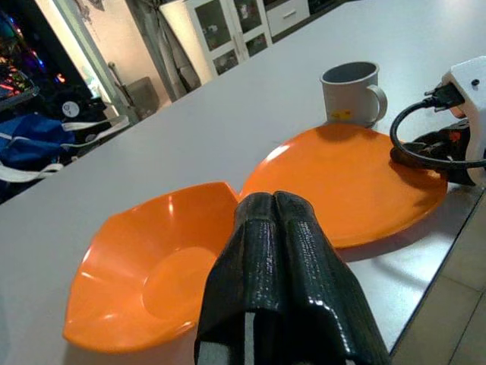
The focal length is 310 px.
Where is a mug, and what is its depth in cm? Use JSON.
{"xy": [355, 100], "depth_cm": 43.9}
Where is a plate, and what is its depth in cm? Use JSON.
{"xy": [365, 197], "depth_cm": 35.0}
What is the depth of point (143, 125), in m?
0.792
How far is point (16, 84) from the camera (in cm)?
102.0
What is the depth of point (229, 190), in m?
0.354
